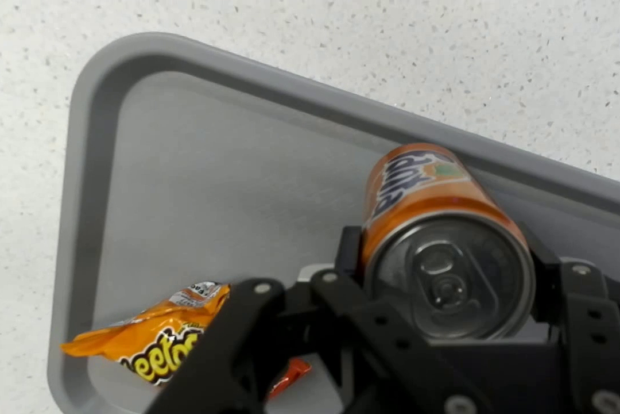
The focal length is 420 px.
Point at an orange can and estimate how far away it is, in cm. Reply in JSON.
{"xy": [445, 257], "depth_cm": 13.9}
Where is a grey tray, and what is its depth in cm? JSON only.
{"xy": [223, 150], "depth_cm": 25.7}
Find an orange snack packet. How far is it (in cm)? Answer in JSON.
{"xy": [149, 341], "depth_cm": 23.7}
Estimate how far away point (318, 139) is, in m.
0.25
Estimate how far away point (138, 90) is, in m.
0.25
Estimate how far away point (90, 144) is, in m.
0.25
